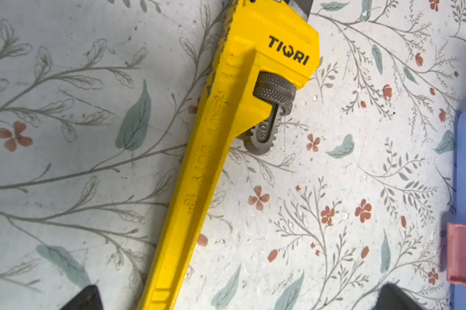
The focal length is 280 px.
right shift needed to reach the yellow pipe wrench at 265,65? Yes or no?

yes

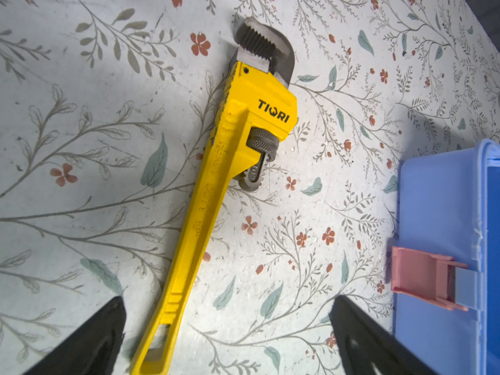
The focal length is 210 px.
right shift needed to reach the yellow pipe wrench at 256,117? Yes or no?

yes

